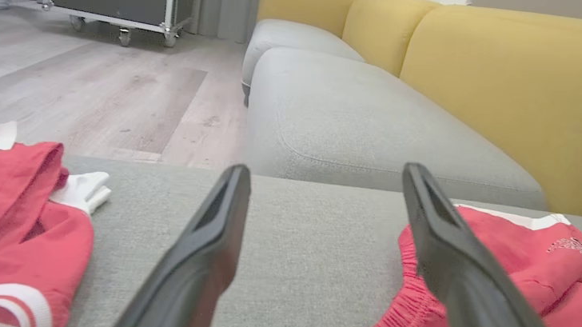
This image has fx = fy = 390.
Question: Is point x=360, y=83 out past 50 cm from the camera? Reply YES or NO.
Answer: YES.

